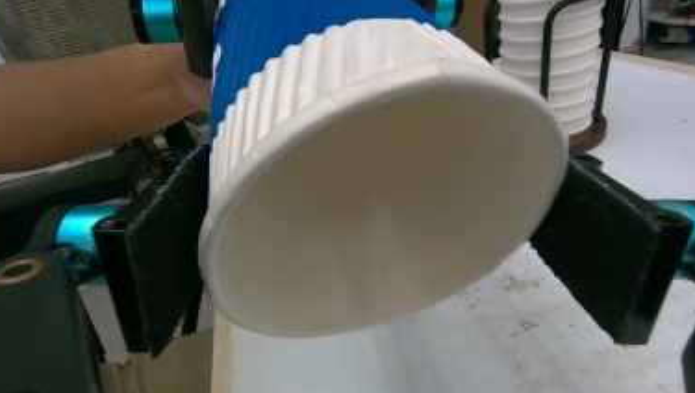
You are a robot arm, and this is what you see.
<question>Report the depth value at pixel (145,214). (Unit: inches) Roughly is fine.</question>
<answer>3 inches.</answer>
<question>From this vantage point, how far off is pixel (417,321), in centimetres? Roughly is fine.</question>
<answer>23 centimetres.</answer>
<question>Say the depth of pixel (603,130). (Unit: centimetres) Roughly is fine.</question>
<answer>36 centimetres.</answer>
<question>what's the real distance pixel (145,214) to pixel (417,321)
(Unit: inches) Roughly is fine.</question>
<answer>8 inches.</answer>
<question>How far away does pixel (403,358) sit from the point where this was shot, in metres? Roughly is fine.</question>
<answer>0.22 metres.</answer>
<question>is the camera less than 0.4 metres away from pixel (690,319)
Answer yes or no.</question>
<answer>Yes.</answer>
